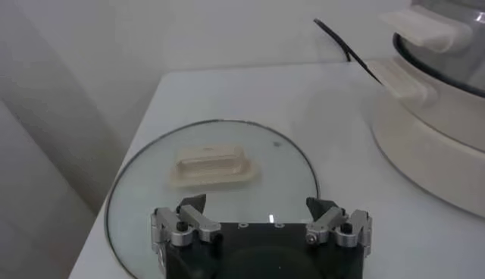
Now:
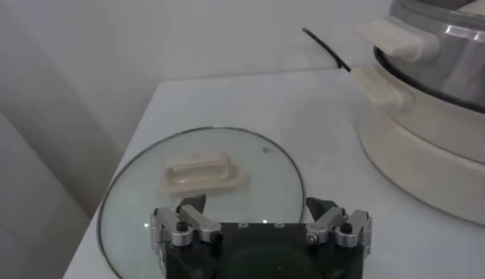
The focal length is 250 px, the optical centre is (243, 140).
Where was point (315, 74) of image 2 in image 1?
[325, 67]
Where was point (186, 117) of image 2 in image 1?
[193, 110]
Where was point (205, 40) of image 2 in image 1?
[213, 31]
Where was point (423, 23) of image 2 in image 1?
[453, 11]
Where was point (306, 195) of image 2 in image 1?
[318, 190]
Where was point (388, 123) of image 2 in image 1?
[406, 117]
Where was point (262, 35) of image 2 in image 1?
[271, 26]
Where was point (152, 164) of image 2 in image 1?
[160, 158]
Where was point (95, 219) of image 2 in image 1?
[102, 214]
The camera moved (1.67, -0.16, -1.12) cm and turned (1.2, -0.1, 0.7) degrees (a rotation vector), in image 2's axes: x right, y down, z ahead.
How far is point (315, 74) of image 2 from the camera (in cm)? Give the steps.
Match in image 1: (325, 67)
Lens distortion: small
Without the rotation = (325, 67) rotated by (-1.2, 0.1, -0.7) degrees = (324, 72)
Parallax in x = 324 - 315 = 9 px, too small to triangulate
Depth ≈ 58.0 cm
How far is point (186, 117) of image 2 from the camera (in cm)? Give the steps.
Match in image 1: (193, 110)
Lens distortion: small
Without the rotation = (193, 110) rotated by (-1.2, 0.1, -0.7) degrees = (193, 116)
Parallax in x = 193 - 186 = 7 px, too small to triangulate
Depth ≈ 48.5 cm
